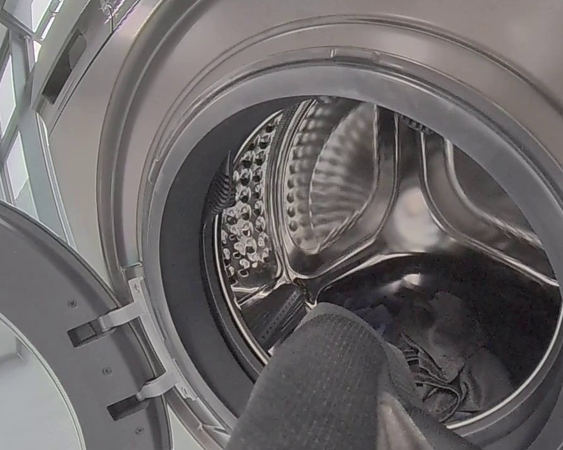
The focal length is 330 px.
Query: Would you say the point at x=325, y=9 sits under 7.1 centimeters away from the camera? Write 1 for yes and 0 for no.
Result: 0
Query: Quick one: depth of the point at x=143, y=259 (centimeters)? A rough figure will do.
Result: 29 centimeters
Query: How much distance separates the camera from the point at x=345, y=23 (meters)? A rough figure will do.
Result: 0.14 meters
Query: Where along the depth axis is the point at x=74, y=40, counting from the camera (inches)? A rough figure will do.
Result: 11 inches
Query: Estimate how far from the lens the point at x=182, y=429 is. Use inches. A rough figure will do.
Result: 13 inches
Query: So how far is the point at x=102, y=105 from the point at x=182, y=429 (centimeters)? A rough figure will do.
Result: 34 centimeters
